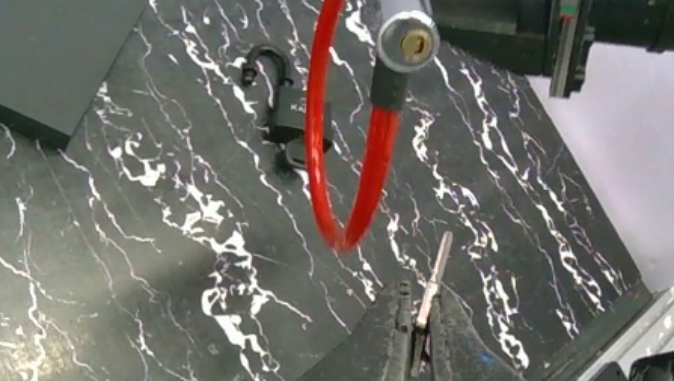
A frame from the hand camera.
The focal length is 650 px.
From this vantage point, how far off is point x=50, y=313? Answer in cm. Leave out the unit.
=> 45.5
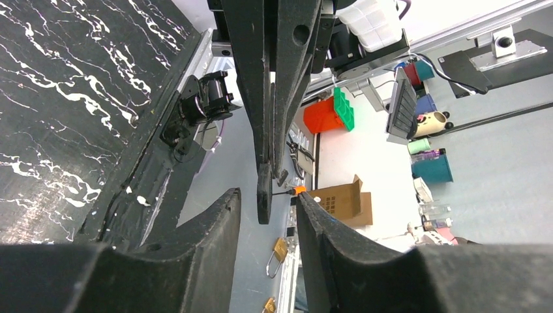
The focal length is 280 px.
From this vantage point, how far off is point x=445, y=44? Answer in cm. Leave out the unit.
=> 70.4
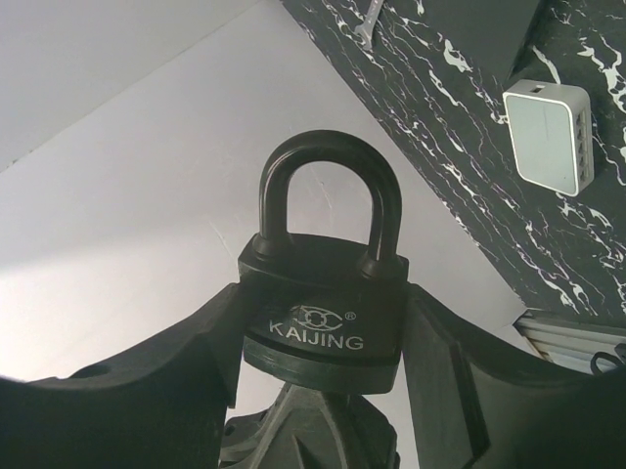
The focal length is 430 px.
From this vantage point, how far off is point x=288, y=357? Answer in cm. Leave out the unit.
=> 13.9
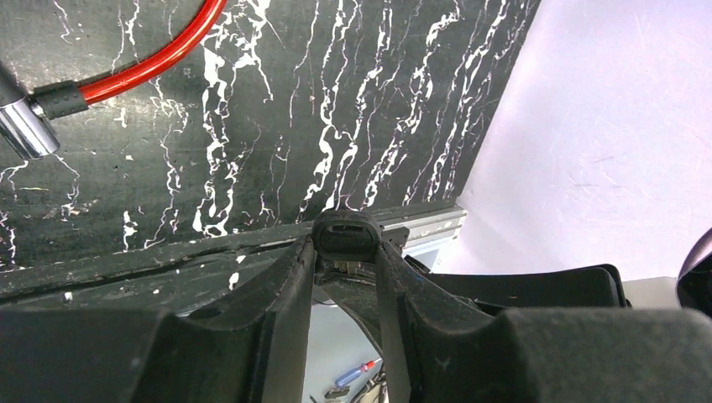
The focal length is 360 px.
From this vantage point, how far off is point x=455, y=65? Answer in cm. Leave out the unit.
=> 52.8
